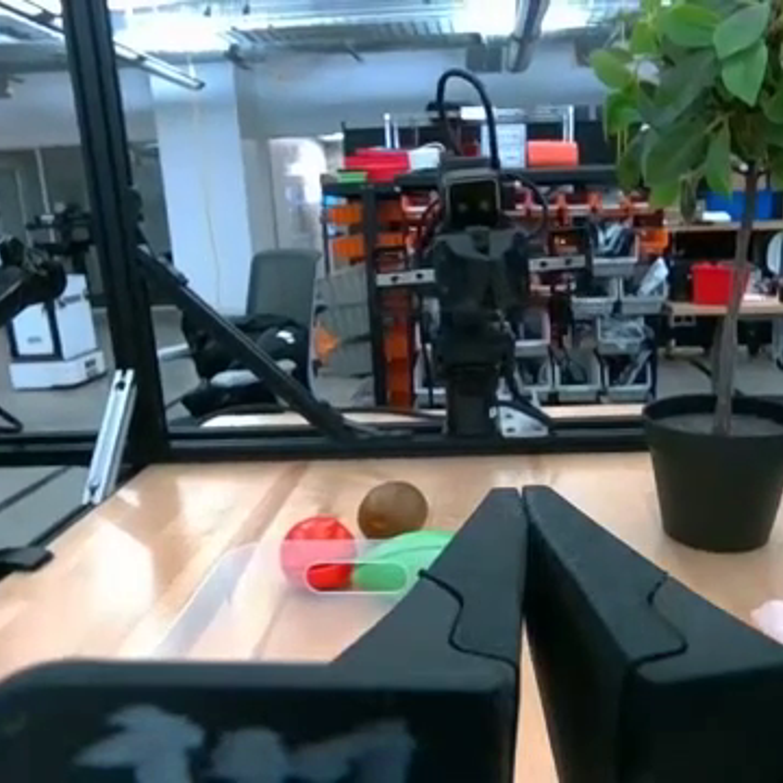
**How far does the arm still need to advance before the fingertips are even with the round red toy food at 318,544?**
31.7 centimetres

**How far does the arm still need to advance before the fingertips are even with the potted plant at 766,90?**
32.3 centimetres

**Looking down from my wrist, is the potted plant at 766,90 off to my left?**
No

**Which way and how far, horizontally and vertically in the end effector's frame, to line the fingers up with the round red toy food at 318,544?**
Left by 10.0 centimetres, down by 20.9 centimetres

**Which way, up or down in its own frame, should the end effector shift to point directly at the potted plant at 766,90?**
Up

